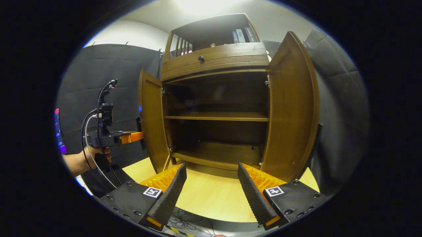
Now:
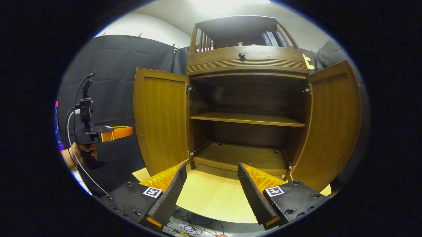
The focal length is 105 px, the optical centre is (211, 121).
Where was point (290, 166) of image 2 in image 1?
[261, 162]
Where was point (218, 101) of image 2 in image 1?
[196, 101]
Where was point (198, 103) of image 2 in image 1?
[175, 105]
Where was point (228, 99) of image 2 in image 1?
[205, 99]
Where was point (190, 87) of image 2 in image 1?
[163, 91]
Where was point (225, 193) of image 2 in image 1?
[198, 186]
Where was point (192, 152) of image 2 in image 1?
[170, 149]
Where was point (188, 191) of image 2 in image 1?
hidden
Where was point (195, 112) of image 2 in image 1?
[172, 113]
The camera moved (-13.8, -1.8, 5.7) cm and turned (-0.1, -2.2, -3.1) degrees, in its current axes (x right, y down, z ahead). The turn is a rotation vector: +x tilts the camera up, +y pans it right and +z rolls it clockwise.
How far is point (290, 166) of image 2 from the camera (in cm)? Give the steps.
In image 1: (261, 162)
Lens distortion: too large to triangulate
Depth by eye ~ 35.1 cm
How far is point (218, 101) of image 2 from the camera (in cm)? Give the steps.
In image 1: (196, 101)
Lens distortion: small
Corrected for the turn = (196, 101) rotated by (0.1, 2.2, 3.1) degrees = (201, 100)
Parallax in x = 201 - 218 = -17 px
Pixels from centre = 201 - 211 = -10 px
Depth = (focal length * move right - pixels from centre * move ahead) / parallax = (105 * (-13.8) - (-10) * 5.7) / (-17) = (-1449 - (-57)) / (-17) = -1392 / (-17) = 81.9 cm
